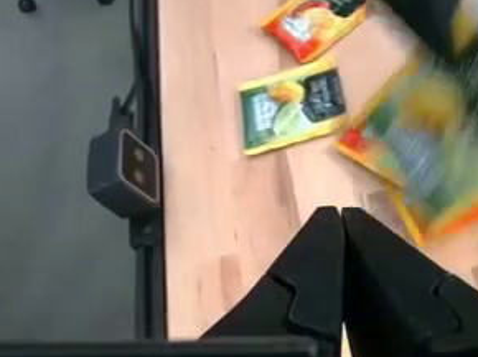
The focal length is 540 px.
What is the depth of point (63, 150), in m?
1.72
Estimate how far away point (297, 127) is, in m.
0.38
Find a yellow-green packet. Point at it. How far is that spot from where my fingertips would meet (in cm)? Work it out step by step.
Where the fingertips would meet: at (347, 226), depth ≈ 10.9 cm
Yellow-green packet: at (292, 101), depth ≈ 39.4 cm
Ahead = object depth - fingertip depth = 39.4 - 10.9 = 28.5 cm
Right of the fingertips ≈ -1.3 cm
Down from the fingertips ≈ -4.4 cm
Distance = √(ahead² + right² + down²) = √(28.5² + (-1.3)² + (-4.4)²) = 28.9 cm
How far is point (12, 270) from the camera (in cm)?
151.1
